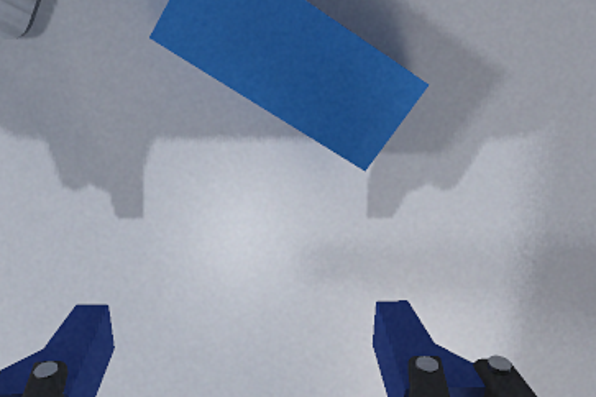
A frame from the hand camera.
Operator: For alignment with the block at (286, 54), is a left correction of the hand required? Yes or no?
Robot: No
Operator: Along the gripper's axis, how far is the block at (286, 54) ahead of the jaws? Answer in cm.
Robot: About 2.3 centimetres
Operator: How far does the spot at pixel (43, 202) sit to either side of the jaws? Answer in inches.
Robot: Left: 2.5 inches
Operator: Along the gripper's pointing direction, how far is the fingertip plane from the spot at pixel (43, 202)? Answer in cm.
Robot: About 4.0 centimetres
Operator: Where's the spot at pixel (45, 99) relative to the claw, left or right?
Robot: Left
